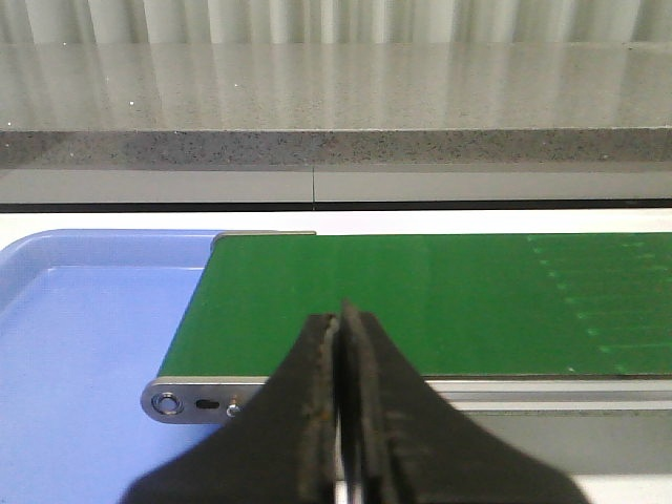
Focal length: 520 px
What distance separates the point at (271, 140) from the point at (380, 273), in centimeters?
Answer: ~25.1cm
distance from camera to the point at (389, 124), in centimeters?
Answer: I'd estimate 54.5cm.
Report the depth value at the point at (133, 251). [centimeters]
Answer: 46.6cm from the camera.
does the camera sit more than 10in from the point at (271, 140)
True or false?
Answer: True
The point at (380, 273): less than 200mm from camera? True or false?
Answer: False
